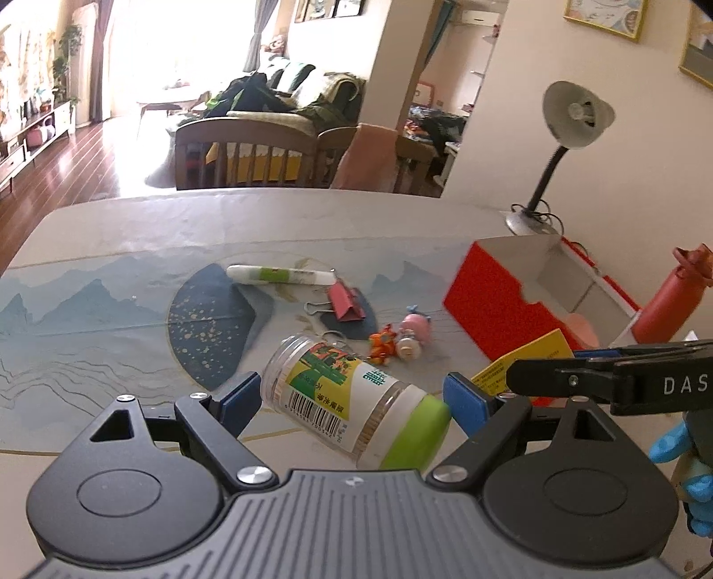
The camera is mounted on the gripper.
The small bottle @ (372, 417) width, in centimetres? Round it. 4 cm.
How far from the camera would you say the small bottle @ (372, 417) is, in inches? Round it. 5 in.
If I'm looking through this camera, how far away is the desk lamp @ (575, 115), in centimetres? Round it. 47 cm.
